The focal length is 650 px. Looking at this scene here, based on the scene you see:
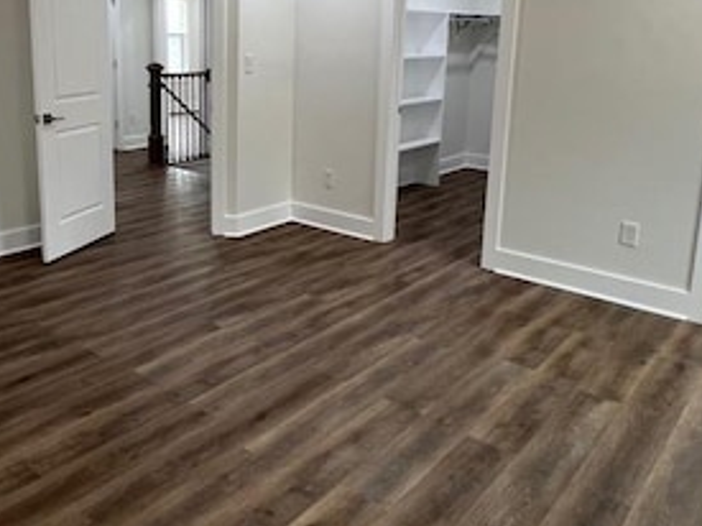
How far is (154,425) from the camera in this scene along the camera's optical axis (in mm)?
2466

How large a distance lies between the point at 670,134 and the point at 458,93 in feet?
11.4

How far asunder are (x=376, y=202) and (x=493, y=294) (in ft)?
3.74

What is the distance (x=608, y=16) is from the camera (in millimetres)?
3578

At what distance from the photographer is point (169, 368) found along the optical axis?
9.39 ft

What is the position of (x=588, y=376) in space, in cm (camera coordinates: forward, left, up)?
(314, -98, -45)

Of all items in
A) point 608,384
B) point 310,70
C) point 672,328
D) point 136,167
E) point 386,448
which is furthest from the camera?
point 136,167

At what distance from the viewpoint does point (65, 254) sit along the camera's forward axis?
159 inches

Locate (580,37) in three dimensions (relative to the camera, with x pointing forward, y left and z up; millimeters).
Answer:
(3681, -1227, 1285)

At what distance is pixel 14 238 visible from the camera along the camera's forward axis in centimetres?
403

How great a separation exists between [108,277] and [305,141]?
189 centimetres

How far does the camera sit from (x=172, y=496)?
213cm

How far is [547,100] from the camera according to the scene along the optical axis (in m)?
3.88

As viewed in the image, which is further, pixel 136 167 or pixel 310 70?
pixel 136 167

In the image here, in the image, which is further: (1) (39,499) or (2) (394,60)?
(2) (394,60)

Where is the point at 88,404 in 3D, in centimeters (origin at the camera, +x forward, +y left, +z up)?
(254, 107, -54)

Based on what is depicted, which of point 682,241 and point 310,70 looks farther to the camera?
point 310,70

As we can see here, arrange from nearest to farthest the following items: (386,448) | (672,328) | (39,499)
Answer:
(39,499) < (386,448) < (672,328)

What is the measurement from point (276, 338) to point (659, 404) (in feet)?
5.28

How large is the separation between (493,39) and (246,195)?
3.61 meters

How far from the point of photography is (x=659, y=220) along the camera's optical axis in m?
3.73

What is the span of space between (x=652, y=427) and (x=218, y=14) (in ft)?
11.0

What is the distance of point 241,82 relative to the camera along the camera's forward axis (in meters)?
4.35
